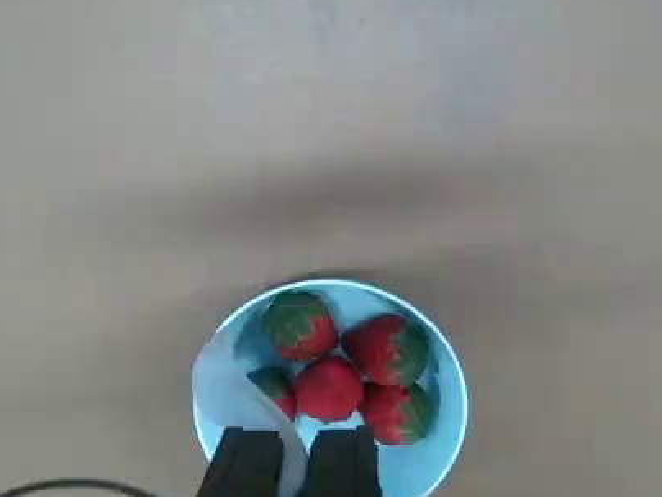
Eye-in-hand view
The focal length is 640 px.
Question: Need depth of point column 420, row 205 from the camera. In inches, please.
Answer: ~11.9 in

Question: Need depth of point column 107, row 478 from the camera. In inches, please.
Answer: ~13.1 in

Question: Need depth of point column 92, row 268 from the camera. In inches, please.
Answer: ~12.1 in

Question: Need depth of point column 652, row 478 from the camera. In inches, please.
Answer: ~13.2 in

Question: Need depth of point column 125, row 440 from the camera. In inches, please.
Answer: ~12.9 in

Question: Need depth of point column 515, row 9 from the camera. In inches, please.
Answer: ~11.1 in

